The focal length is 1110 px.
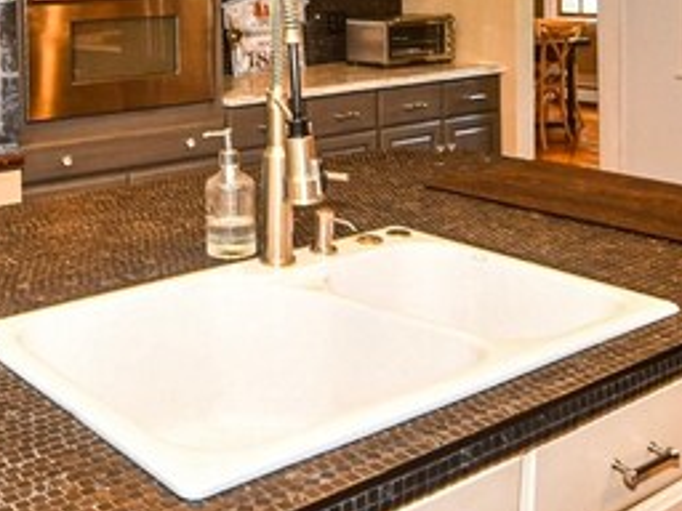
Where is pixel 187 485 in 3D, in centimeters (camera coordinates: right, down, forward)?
(-14, 21, 102)

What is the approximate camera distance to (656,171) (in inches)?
209

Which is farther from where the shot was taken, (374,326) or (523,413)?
(374,326)

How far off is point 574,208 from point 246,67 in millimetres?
2973

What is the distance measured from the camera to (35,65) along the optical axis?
11.3 feet

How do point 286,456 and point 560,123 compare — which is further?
point 560,123

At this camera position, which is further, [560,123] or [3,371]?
[560,123]

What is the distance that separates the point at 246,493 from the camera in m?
1.03

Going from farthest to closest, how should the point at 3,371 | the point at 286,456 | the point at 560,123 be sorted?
the point at 560,123 > the point at 3,371 > the point at 286,456

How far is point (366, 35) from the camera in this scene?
5122 millimetres

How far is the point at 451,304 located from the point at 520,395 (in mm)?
592

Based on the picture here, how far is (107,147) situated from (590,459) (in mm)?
2623

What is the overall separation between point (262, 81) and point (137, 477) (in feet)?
12.5

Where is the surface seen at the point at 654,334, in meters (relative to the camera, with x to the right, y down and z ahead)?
(0.40, 0.10, 1.49)

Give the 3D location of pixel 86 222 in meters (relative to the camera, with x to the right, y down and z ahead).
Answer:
(-0.48, -0.06, 2.07)

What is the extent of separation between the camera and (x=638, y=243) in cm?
194

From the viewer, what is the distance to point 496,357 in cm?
136

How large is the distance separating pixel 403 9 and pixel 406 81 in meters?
1.06

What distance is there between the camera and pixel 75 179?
3653mm

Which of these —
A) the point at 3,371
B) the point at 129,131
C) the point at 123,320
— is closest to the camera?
the point at 3,371

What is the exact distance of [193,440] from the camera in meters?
1.51

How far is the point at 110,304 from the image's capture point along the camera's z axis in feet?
5.10

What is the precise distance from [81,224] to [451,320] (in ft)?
2.32
